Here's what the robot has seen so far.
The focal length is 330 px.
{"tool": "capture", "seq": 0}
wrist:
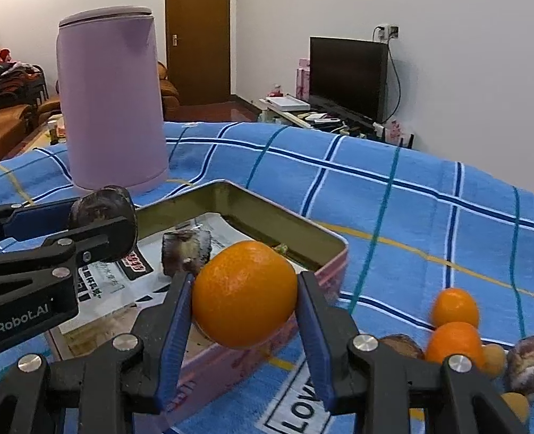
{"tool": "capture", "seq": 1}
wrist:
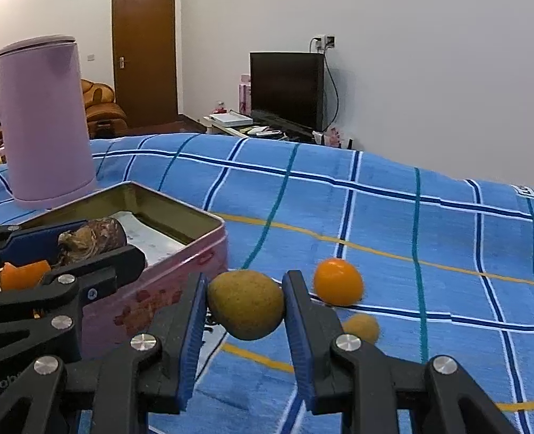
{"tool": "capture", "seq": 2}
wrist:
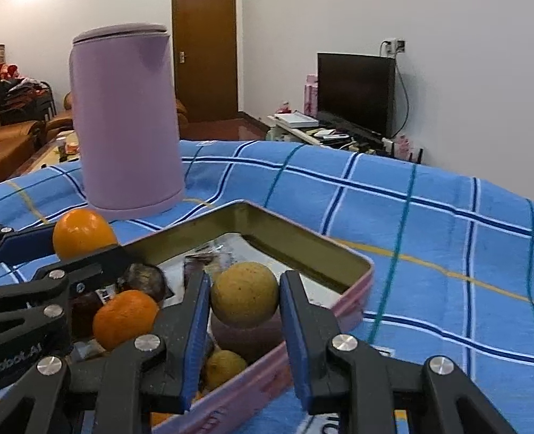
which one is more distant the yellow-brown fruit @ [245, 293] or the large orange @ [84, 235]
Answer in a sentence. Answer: The large orange is the more distant one.
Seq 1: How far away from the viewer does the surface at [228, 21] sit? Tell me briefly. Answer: Maybe 2.595 metres.
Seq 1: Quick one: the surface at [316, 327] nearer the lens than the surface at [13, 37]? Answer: yep
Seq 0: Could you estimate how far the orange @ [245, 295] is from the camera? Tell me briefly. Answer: Roughly 0.104 metres from the viewpoint.
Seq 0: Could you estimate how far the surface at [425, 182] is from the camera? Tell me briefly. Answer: 0.328 metres or so.
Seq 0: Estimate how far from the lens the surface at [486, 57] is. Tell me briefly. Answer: About 1.032 metres.
